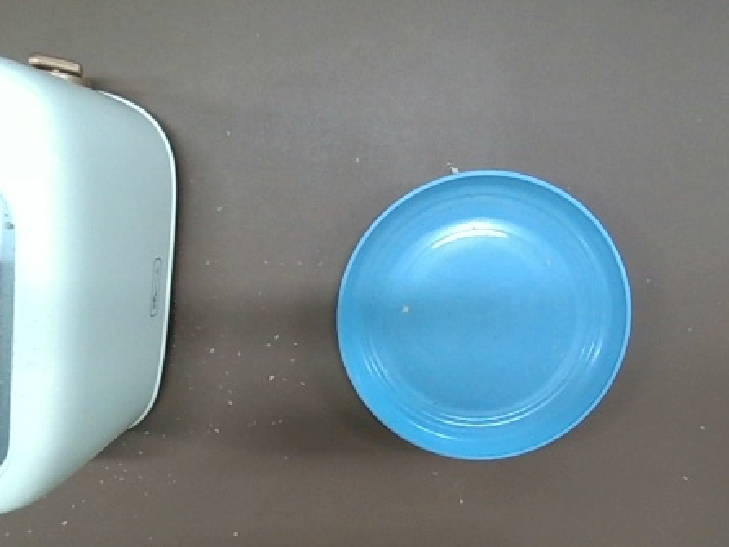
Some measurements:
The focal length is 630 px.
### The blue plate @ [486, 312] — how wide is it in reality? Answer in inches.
7.8

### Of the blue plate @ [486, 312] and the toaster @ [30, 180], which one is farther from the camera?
blue plate

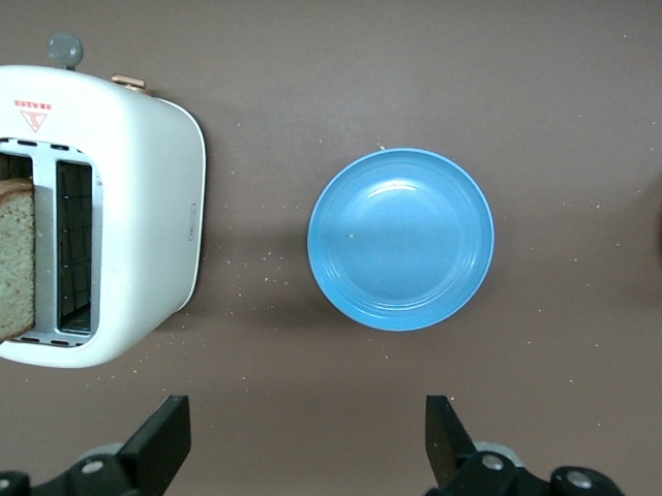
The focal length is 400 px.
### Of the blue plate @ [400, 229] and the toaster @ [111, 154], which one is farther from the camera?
blue plate

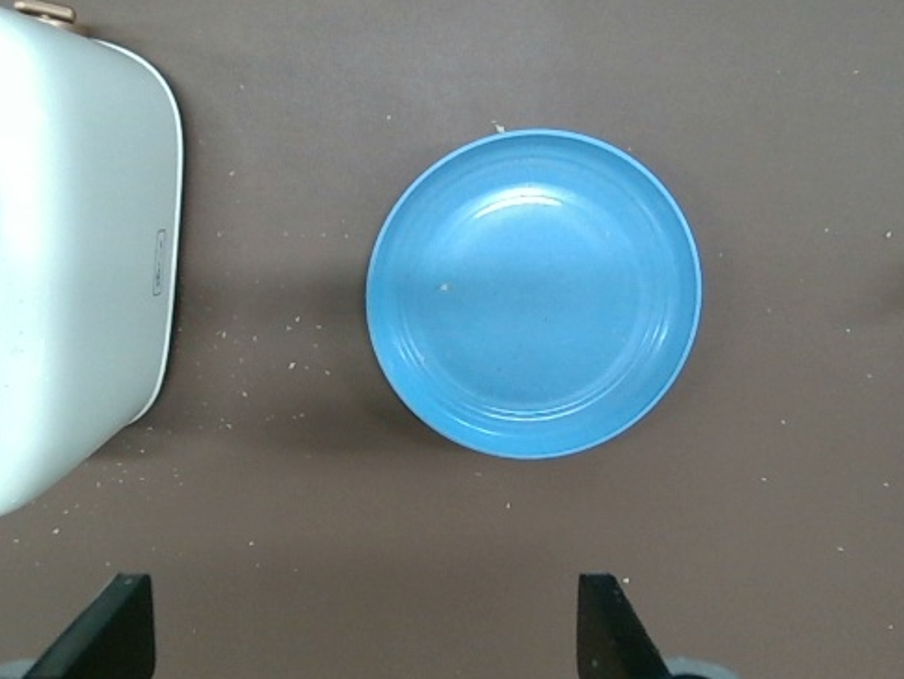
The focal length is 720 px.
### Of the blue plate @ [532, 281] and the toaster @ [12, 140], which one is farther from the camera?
blue plate

